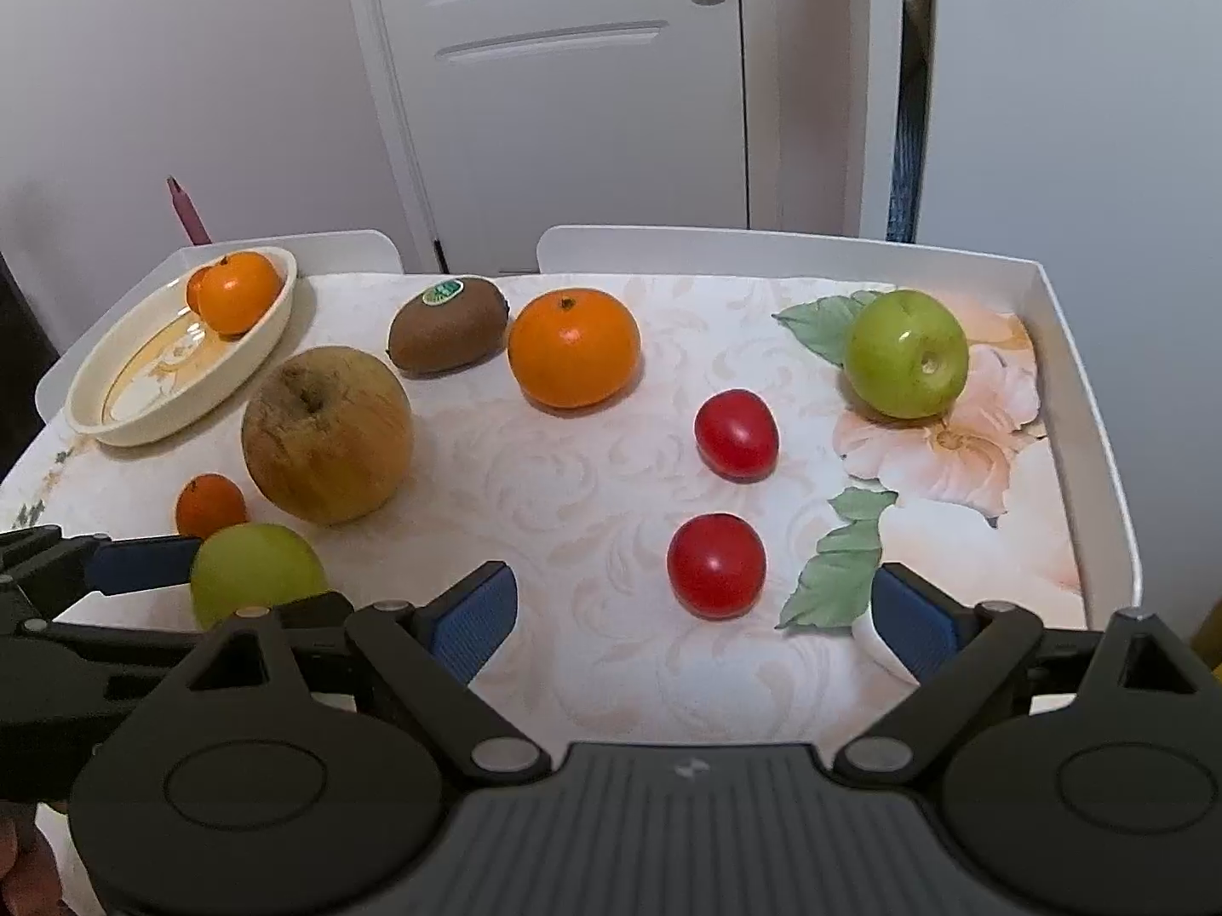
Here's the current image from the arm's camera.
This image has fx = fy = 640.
the green apple seen at (905,359) width (real): 5 cm
d(the kiwi seen at (451,325), the small orange fruit seen at (575,340)): 7 cm
the brownish apple seen at (329,421) z-depth: 20 cm
